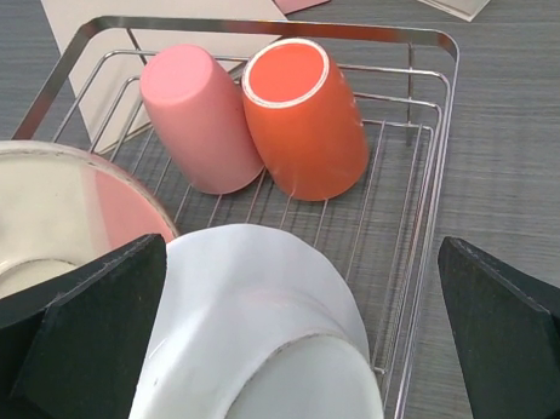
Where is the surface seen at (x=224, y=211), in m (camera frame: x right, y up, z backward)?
(-0.047, -0.001, -0.416)

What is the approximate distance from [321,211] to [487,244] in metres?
0.131

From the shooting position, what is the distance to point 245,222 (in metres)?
0.410

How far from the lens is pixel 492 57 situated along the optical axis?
16.38 inches

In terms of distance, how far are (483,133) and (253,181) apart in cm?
20.0

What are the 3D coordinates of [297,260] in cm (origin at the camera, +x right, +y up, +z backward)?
(0.9, -2.6, -24.5)

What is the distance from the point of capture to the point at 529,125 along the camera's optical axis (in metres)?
0.378

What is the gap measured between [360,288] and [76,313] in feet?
0.923

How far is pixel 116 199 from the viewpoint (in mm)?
300

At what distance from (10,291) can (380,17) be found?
0.400 m

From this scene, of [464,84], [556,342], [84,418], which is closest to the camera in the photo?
[556,342]

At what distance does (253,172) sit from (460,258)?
26.8 cm

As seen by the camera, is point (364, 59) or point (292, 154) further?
point (364, 59)

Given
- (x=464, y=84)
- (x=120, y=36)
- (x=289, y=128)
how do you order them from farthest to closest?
(x=120, y=36)
(x=464, y=84)
(x=289, y=128)

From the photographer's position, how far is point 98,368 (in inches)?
4.18

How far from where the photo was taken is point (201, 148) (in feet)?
1.109

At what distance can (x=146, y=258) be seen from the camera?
0.135 metres

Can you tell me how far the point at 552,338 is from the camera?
0.261 ft

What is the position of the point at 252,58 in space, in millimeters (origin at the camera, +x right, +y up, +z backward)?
(-18, 99, -309)

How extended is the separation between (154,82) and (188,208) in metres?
0.137

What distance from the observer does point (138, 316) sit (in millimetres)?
129

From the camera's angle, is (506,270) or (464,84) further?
(464,84)
